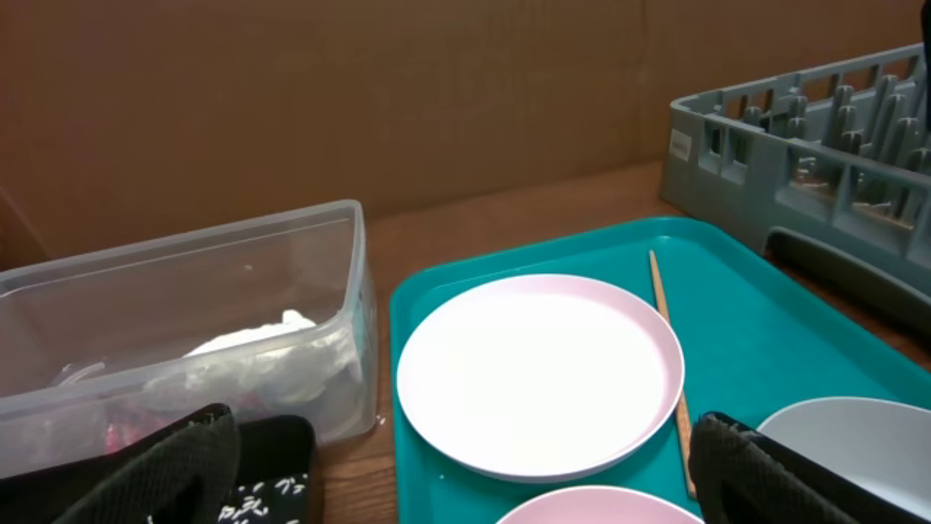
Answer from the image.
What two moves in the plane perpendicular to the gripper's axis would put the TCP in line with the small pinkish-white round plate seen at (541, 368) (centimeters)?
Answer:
Right: 5.2 cm and down: 13.8 cm
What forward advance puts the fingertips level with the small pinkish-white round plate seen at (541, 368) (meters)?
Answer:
0.192 m
